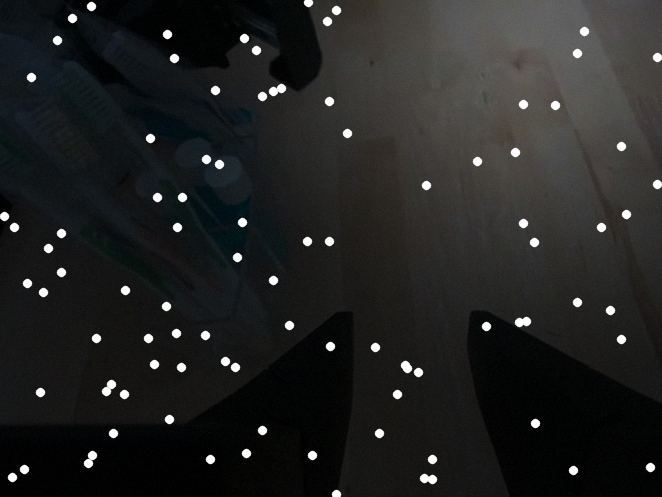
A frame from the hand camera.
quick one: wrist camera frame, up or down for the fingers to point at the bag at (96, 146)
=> Up, toward the bag at (96, 146).
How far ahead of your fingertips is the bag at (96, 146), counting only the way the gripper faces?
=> About 117 millimetres.
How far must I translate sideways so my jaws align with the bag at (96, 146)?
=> About 135 millimetres left, I think.
